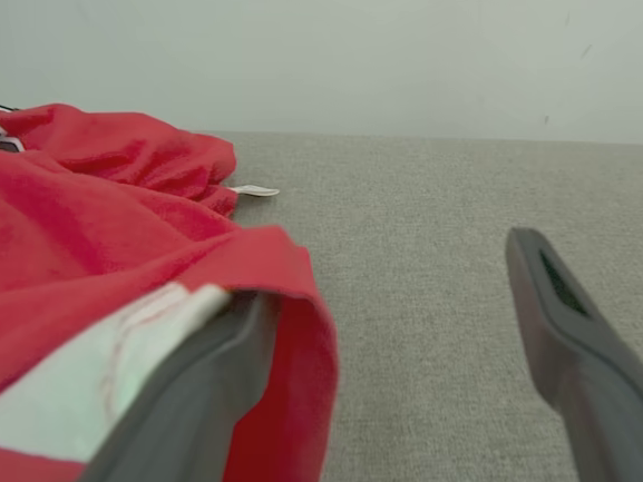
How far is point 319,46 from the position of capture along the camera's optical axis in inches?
23.62

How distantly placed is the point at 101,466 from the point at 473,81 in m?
0.630

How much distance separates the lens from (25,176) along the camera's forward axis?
0.194 m

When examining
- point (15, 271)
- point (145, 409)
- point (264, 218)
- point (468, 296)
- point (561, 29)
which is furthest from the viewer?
point (561, 29)

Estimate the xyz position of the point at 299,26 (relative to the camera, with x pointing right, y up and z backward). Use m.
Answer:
(-0.025, 0.237, -0.587)

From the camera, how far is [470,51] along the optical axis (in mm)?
600

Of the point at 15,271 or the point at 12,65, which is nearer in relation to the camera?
the point at 15,271

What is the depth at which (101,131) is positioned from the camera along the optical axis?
0.880 ft

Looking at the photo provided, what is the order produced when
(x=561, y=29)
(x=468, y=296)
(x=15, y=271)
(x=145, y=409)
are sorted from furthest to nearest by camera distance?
1. (x=561, y=29)
2. (x=468, y=296)
3. (x=15, y=271)
4. (x=145, y=409)

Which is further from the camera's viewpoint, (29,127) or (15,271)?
(29,127)

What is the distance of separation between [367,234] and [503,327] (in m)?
0.086

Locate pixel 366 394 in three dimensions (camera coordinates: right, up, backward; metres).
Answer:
(0.017, -0.057, -0.214)

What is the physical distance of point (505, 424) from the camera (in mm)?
201

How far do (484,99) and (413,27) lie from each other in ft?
0.420

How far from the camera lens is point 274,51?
0.607 metres

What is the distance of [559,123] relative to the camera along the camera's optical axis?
0.655 meters

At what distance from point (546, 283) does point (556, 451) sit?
13.6cm

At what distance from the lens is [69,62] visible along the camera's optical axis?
0.624 m

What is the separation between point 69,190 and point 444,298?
6.17 inches

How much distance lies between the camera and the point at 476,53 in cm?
60.1

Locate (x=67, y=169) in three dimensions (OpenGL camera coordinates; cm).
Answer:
(-10.8, 3.1, -24.6)

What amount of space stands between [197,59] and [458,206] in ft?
1.376
